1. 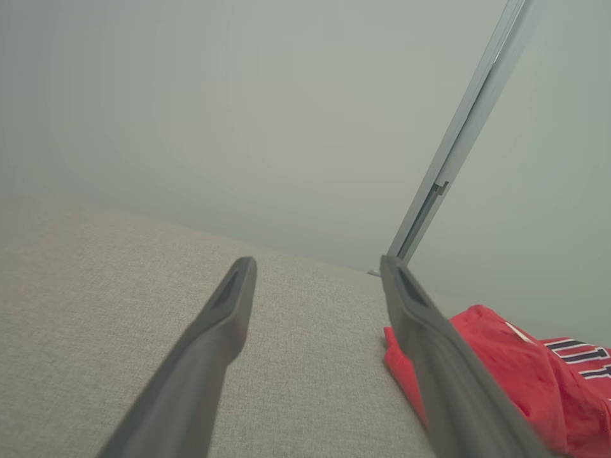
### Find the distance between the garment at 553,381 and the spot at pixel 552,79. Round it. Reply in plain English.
It's about 66 centimetres.

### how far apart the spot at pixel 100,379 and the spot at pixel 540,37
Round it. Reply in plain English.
It comes to 86 centimetres.

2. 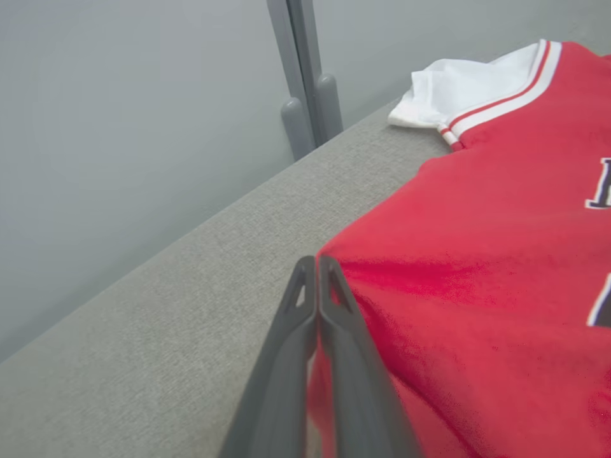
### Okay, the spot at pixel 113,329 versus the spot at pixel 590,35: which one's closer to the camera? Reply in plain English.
The spot at pixel 113,329 is closer.

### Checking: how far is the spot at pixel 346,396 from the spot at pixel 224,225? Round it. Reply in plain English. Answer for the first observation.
Somewhere around 54 centimetres.

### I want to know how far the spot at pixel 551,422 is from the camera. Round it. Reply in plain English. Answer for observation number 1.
Looks like 23 centimetres.

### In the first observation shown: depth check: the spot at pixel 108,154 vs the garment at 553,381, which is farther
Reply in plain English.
The spot at pixel 108,154 sits farther back.

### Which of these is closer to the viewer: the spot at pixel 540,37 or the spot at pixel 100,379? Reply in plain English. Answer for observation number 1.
The spot at pixel 100,379 is the nearer one.

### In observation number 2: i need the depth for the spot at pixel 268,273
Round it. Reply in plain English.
Its depth is about 21 centimetres.

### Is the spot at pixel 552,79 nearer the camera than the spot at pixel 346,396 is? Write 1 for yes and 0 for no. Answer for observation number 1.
0

